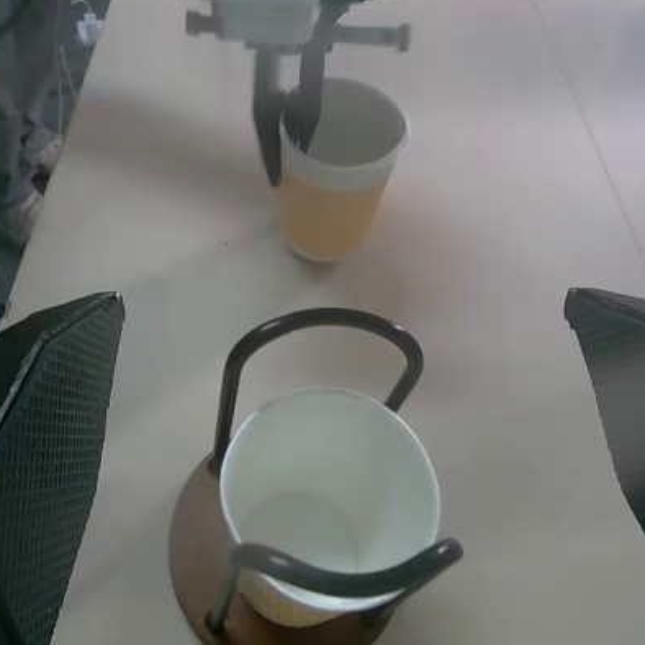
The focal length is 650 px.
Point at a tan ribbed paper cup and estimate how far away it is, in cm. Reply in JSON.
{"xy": [331, 190], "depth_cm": 34.5}
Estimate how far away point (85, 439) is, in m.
0.085
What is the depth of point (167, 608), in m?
0.264
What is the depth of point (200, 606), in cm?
26.1
